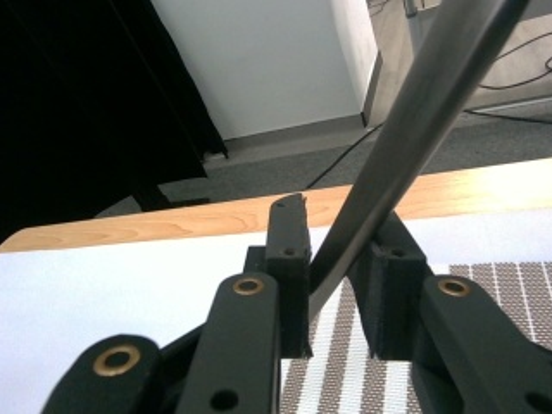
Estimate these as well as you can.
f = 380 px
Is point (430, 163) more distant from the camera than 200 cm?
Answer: no
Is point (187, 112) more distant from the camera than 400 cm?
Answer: no
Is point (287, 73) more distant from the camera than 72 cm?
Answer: yes
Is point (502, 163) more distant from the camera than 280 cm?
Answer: no
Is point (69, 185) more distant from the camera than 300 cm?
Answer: no
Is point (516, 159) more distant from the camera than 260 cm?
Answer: no
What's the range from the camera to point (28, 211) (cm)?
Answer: Maybe 134 cm.
